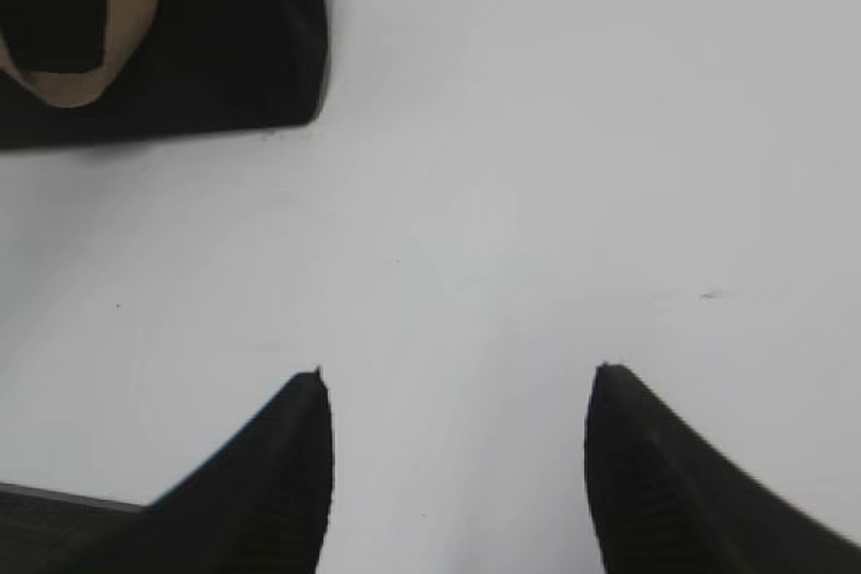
Horizontally, the bag located at <76, 12> is offset from the gripper to the left.
In camera coordinates, the bag located at <76, 12> has a depth of 15.6 in.
